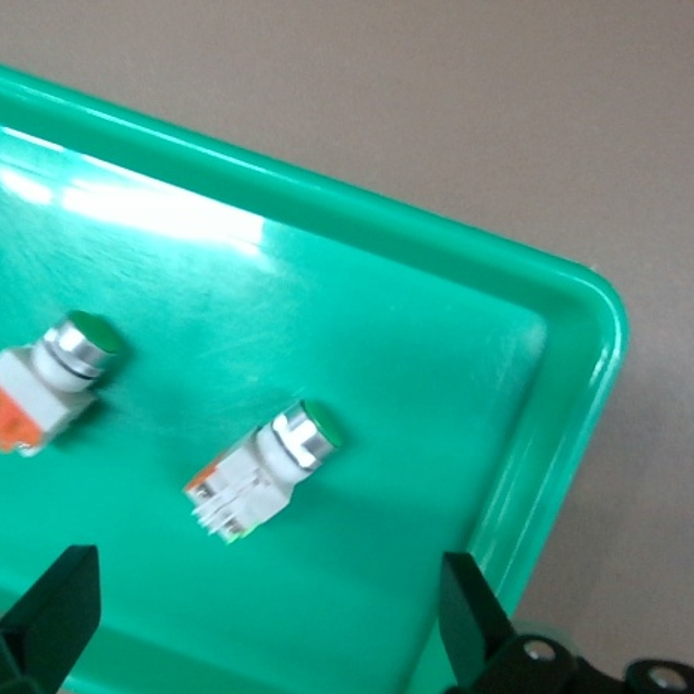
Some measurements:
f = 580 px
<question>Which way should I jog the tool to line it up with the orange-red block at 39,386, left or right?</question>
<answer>left</answer>
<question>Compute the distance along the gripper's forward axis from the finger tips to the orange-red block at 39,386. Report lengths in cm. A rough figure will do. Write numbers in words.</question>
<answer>eight centimetres</answer>
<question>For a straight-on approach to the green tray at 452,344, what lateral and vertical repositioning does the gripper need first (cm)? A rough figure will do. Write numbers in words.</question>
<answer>right: seven centimetres, then up: six centimetres</answer>
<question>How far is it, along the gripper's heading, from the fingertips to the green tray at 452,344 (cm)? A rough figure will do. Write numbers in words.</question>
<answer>ten centimetres</answer>
